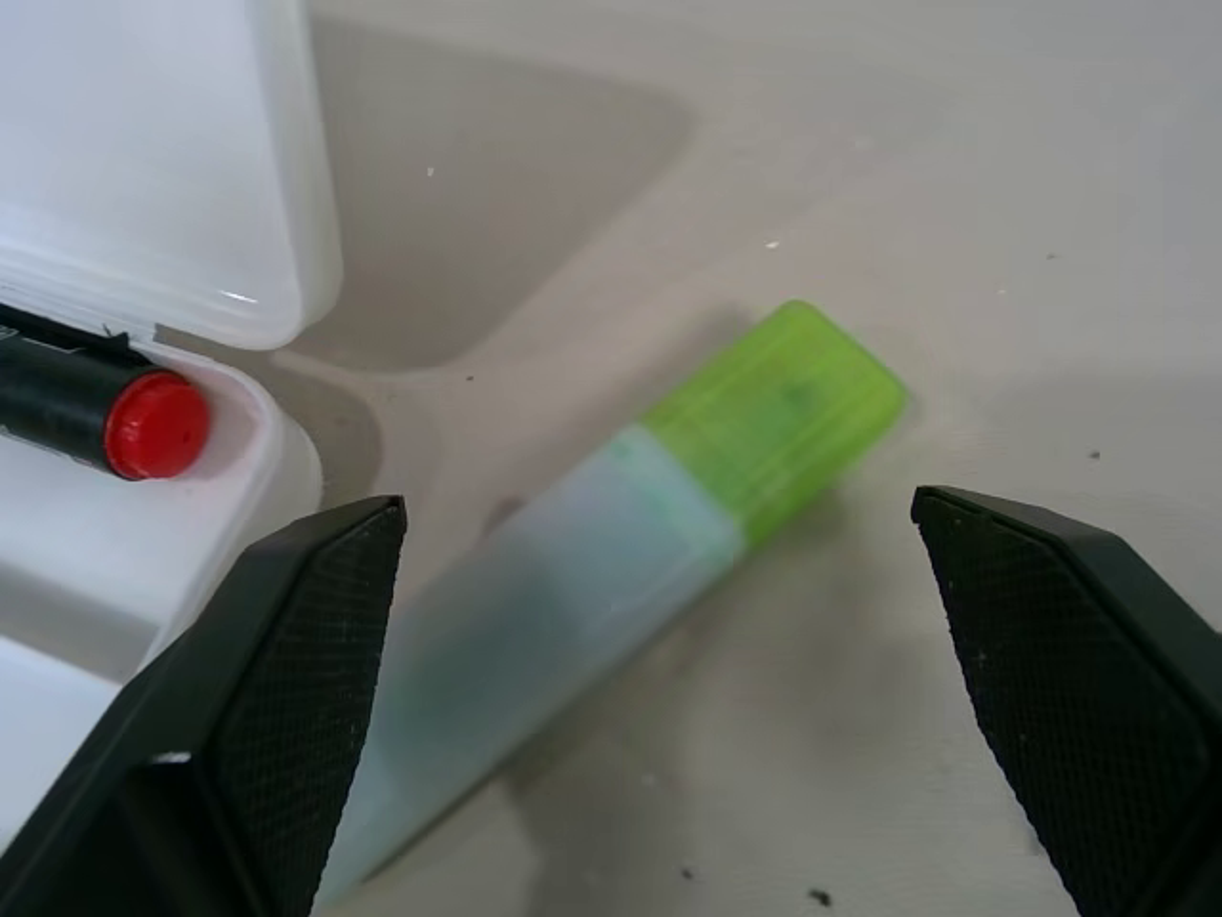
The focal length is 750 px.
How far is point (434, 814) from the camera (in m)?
0.097
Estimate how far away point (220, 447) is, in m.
0.128
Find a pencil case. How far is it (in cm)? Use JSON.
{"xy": [153, 251], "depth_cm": 12.1}
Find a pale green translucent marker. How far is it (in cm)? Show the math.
Location: (631, 554)
Edges: (507, 518), (623, 655)
Span in the image = √((623 − 507)² + (655 − 518)²) = 180 px
Real span ≈ 2.5 cm
Depth = focal length × real span ÷ span in the image = 750 × 2.5 ÷ 180 = 10.4 cm
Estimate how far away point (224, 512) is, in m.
0.124
